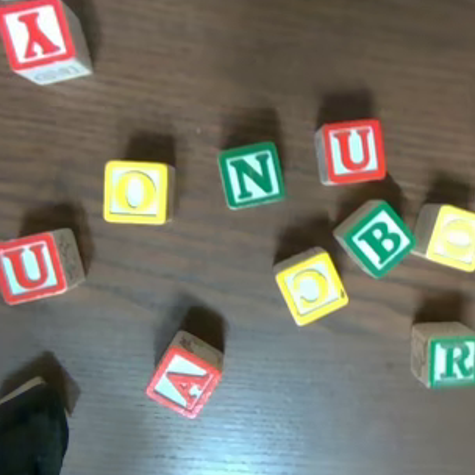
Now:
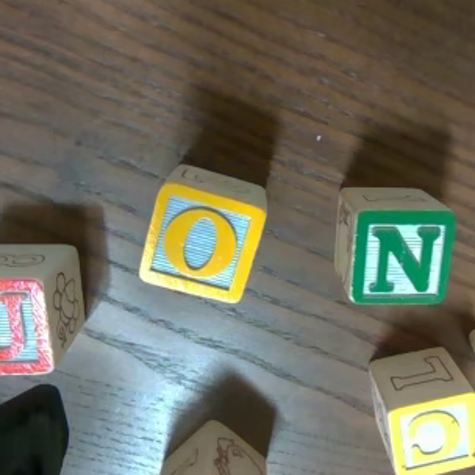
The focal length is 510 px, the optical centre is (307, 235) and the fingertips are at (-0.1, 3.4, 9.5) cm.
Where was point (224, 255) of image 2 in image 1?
[149, 196]
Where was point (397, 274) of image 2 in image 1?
[251, 185]
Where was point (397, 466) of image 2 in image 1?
[294, 314]
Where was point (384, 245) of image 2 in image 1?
[239, 170]
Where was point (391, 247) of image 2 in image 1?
[243, 170]
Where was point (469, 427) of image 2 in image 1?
[331, 277]
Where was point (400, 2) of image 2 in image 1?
[226, 46]
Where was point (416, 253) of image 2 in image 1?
[258, 170]
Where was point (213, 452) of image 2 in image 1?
[179, 340]
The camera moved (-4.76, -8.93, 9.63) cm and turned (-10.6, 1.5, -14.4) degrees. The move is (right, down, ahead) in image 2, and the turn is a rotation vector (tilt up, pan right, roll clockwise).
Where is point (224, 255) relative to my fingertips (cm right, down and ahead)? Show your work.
Match in image 1: (149, 196)
Lens distortion: small
With the camera's turn undone = (149, 196) rotated by (10.6, -1.5, 14.4) degrees = (155, 56)
Disparity in y = 56 − 255 = -199 px
Pixels from centre = 56 − 235 = -179 px
Depth = (focal length × move down − pixels from centre × move ahead) ÷ disparity = (510 × (-8.93) − (-179) × 9.63) ÷ (-199) = (-4554.3 − (-1723.77)) ÷ (-199) = -2830.53 ÷ (-199) = 14.2 cm
Right of the camera = (x − centre x) × depth ÷ focal length = (224 − 307) × 14.2 ÷ 510 = -2.3 cm
Down from the camera = (y − centre y) × depth ÷ focal length = (255 − 235) × 14.2 ÷ 510 = 0.6 cm
Offset = (right, down, depth) − fingertips = (-2.3, 0.6, 14.2) − (-0.1, 3.4, 9.5) = (-2.2, -2.8, 4.7) cm
Between the fingers? no
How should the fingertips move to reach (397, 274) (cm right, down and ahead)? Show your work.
Match in image 1: (251, 185)
Lens distortion: small
With the camera's turn undone = (251, 185) rotated by (10.6, -1.5, 14.4) degrees = (262, 73)
Disparity in y = 73 − 274 = -201 px
Pixels from centre = 73 − 235 = -162 px
Depth = (focal length × move down − pixels from centre × move ahead) ÷ disparity = (510 × (-8.93) − (-162) × 9.63) ÷ (-201) = (-4554.3 − (-1560.06)) ÷ (-201) = -2994.24 ÷ (-201) = 14.9 cm
Right of the camera = (x − centre x) × depth ÷ focal length = (397 − 307) × 14.9 ÷ 510 = 2.6 cm
Down from the camera = (y − centre y) × depth ÷ focal length = (274 − 235) × 14.9 ÷ 510 = 1.1 cm
Offset = (right, down, depth) − fingertips = (2.6, 1.1, 14.9) − (-0.1, 3.4, 9.5) = (2.7, -2.3, 5.4) cm
Between the fingers? no
